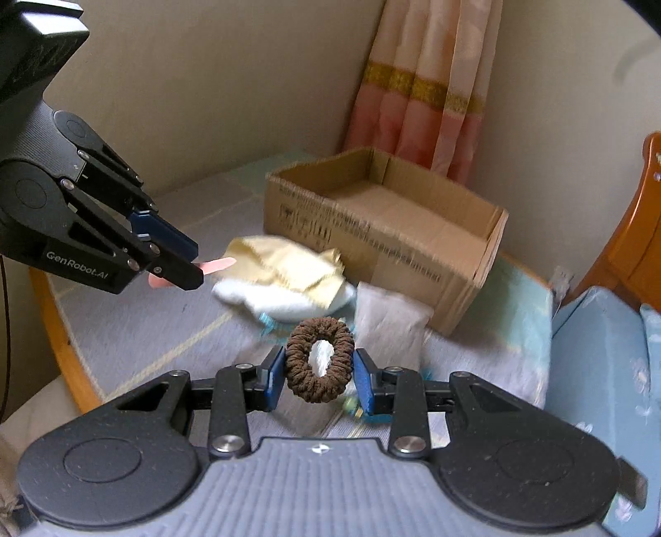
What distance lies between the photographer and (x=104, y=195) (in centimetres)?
14.5

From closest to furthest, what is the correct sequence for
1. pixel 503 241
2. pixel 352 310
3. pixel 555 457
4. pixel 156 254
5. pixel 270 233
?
pixel 555 457 → pixel 156 254 → pixel 352 310 → pixel 270 233 → pixel 503 241

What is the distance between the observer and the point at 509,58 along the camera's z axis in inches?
27.48

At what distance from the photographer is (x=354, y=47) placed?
601 millimetres

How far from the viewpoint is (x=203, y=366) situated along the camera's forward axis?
0.792 feet

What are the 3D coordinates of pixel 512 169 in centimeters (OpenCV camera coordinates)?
(70.5, -41.7, 91.0)

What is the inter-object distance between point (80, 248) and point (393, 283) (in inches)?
10.56

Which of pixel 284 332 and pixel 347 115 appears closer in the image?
pixel 284 332

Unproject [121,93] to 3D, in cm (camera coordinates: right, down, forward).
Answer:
(-26.0, -24.9, 28.1)

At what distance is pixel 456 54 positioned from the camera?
0.543 meters

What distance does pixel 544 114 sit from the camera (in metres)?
0.732

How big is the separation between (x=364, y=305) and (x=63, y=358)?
0.285 m

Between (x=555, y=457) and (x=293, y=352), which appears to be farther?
(x=293, y=352)

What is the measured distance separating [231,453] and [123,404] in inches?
1.43

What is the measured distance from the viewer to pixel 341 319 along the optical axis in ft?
0.997

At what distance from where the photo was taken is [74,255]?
0.297ft

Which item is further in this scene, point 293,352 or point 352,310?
point 352,310

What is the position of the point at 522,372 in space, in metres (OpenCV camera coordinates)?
(0.227, 0.100, 0.281)

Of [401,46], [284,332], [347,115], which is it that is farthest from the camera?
[347,115]

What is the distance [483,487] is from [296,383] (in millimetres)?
100

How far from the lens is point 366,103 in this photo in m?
0.720

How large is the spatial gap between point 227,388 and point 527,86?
1210 millimetres

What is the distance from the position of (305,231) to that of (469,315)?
217 millimetres
